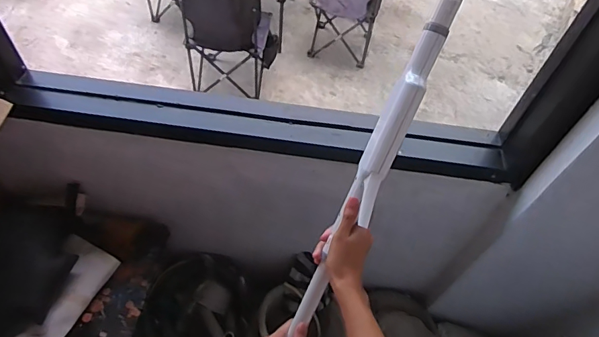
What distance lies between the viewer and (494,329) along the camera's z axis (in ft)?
3.738

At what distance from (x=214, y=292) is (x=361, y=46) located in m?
1.485

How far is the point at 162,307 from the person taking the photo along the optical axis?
1205 millimetres

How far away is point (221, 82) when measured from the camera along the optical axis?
192.4cm

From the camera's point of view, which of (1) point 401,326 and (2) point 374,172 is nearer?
(2) point 374,172

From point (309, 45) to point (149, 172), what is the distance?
1.473 metres

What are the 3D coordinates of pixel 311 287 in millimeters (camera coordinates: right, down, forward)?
(16, 164, 580)

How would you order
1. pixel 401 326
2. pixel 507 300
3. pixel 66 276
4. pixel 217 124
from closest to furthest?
pixel 217 124, pixel 66 276, pixel 507 300, pixel 401 326

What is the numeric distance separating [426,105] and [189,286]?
1497mm

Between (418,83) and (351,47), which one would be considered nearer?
(418,83)

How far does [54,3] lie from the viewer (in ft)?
7.782

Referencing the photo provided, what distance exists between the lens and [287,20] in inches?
95.71

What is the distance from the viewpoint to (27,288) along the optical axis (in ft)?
3.013

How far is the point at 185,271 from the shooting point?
125.2 cm

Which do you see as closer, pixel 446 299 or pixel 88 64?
pixel 446 299

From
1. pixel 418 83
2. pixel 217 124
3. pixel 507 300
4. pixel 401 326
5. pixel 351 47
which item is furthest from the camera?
pixel 351 47

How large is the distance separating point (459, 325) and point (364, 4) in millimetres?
1609

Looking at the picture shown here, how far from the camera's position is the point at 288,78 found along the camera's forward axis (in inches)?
83.82

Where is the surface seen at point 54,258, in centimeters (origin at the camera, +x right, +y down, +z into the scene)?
(-54.6, 20.1, 92.8)

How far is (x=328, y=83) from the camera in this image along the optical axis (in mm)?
2153

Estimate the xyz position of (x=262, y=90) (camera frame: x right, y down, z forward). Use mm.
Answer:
(-176, -376, 2031)

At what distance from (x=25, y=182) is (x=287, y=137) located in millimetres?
641

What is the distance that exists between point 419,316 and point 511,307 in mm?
312
